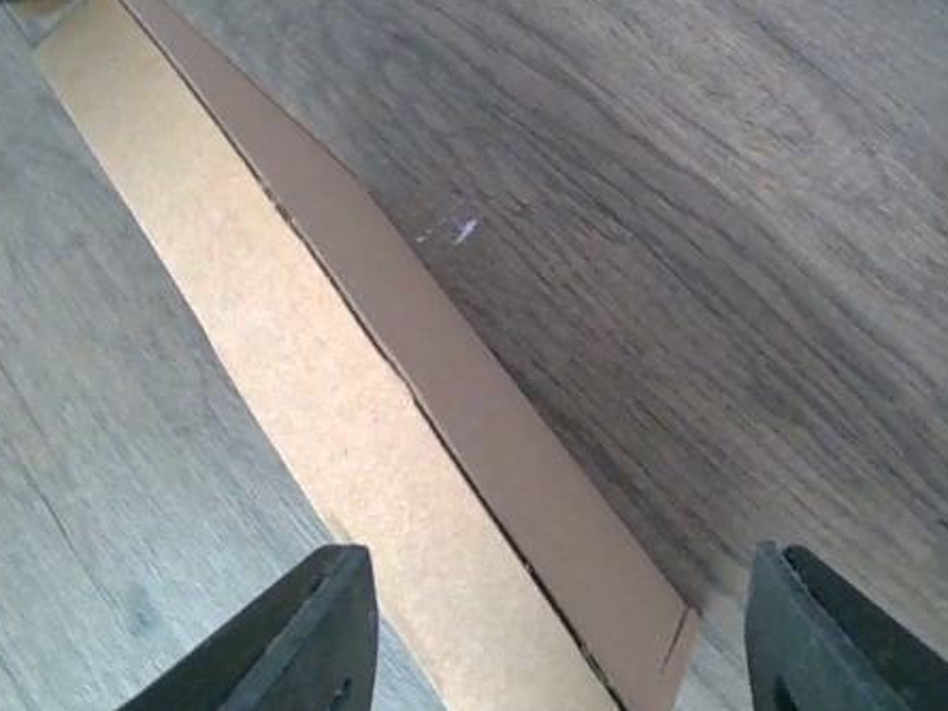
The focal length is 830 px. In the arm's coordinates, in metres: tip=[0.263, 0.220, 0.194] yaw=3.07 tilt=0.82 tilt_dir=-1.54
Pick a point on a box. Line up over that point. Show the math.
Box: pixel (548, 635)
Going straight down, the gripper lands at: (592, 602)
Error right in the picture ≈ -0.007 m
Error up in the picture ≈ -0.005 m
Picture right, in the arm's axes = (cos(yaw), sin(yaw)) = (cos(3.07), sin(3.07)) = (-0.997, 0.072)
Picture up, in the arm's axes = (-sin(yaw), cos(yaw)) = (-0.072, -0.997)
Move = error right · picture right + error up · picture up = -0.007 · (-0.997, 0.072) + (-0.005) · (-0.072, -0.997) = (0.007, 0.004) m
Goal = tip + move = (0.263, 0.220) + (0.007, 0.004) = (0.270, 0.224) m
Length of the move = √(0.007² + 0.004²) = 0.008 m
Lined up before the move (within 0.02 m)? 0.008 < 0.02, so yes
